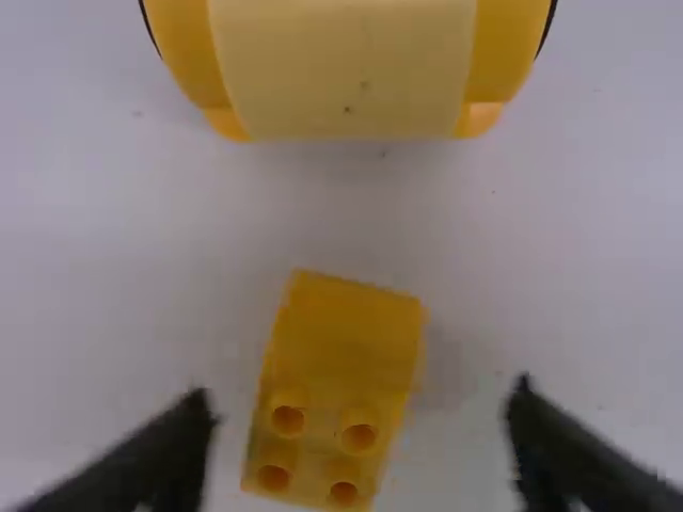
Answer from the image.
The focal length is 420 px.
[request] What's the left-right and up-down distance between where the gripper is pointing and the brick in metres? Number only. Positive means right and up.
[reply] -0.002, 0.015
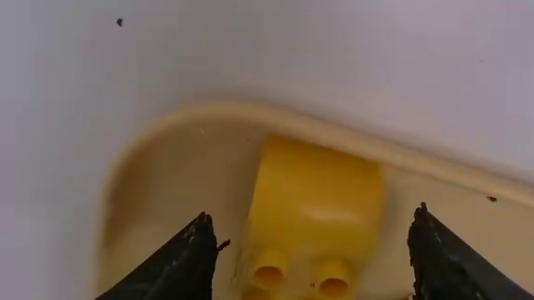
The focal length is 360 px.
[request] What's the left-right and up-down distance between where the gripper is pointing and the yellow block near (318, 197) in metres? Number only. Count right and up as positive.
[reply] 0.002, 0.017
